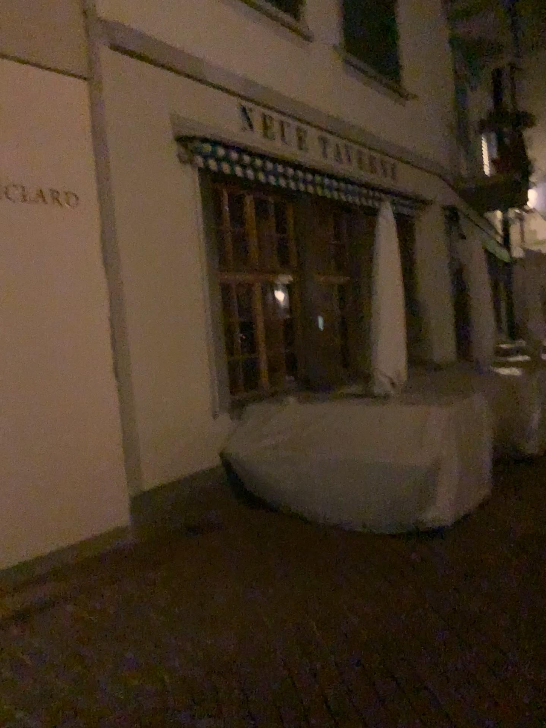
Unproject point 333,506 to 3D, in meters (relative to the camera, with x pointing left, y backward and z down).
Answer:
(-0.44, -4.41, 1.09)

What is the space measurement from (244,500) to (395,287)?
2.09 metres

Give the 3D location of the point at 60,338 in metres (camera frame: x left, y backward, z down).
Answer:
(1.39, -3.99, -0.12)

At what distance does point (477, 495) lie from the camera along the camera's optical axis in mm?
4793

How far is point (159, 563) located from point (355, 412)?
175cm

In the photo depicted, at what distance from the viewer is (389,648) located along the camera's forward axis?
2.86 metres

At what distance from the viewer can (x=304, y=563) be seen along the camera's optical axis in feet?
12.8

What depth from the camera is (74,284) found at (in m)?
4.08

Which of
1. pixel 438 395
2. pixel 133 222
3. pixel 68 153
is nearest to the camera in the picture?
pixel 68 153

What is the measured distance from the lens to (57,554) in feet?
12.9

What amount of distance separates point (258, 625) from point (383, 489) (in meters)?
1.40

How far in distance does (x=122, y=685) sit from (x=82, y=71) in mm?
3742

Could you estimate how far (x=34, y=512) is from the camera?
3814 mm

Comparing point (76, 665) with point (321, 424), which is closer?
point (76, 665)

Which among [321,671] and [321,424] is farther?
[321,424]

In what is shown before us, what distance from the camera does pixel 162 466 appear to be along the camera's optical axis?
15.1ft

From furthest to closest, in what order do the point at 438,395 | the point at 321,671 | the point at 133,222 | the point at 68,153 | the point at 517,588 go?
the point at 438,395
the point at 133,222
the point at 68,153
the point at 517,588
the point at 321,671

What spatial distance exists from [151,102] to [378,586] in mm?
3768

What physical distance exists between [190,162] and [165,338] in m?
1.48

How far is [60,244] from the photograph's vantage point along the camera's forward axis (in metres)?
4.01

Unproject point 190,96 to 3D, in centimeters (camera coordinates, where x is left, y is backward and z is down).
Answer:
(66, -496, -211)

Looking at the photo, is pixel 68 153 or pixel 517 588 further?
pixel 68 153

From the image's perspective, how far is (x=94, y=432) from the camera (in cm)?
417
